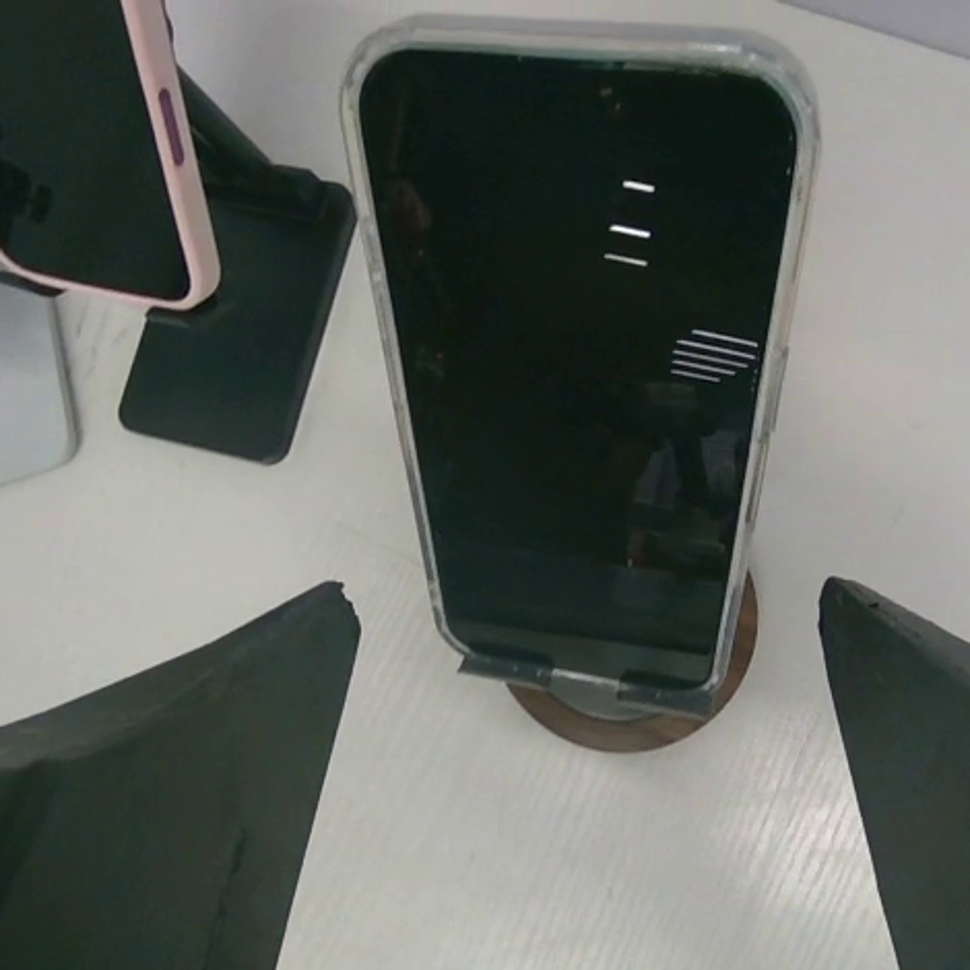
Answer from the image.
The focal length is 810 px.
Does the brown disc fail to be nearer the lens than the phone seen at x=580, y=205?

Yes.

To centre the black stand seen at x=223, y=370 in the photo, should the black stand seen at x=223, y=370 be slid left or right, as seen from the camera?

Right.

